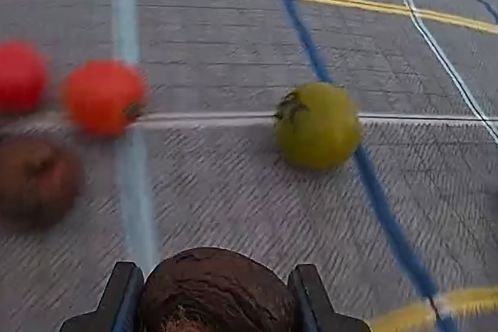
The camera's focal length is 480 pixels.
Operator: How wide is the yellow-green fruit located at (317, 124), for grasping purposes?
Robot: 3.7 centimeters
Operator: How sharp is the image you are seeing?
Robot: Somewhat blurry, especially at the left
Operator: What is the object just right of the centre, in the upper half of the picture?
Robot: It is a round yellow-green fruit with a dark, leafy-looking stem end.
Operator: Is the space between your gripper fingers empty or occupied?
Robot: It is occupied by a dark brown, wrinkled, rounded object.
